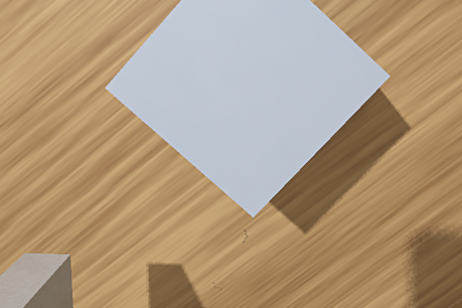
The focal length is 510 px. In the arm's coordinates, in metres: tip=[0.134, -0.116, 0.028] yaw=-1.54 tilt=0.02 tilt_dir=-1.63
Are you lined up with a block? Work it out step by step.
Block: at (246, 77)
Going straight down, the gripper lands at: (301, 207)
Offset right in the picture ≈ -0.016 m
Offset up in the picture ≈ 0.047 m
Picture right, in the arm's axes = (cos(yaw), sin(yaw)) = (cos(-1.54), sin(-1.54)) = (0.031, -1.000)
Picture up, in the arm's axes = (-sin(yaw), cos(yaw)) = (1.000, 0.031)
Move = offset right × picture right + offset up × picture up = -0.016 × (0.031, -1.000) + 0.047 × (1.000, 0.031) = (0.047, 0.017) m
New position = tip + move = (0.134, -0.116) + (0.047, 0.017) = (0.181, -0.099) m
Length of the move = √(0.047² + 0.017²) = 0.050 m
Lined up (within 0.02 m)? 0.050 ≥ 0.02, so no
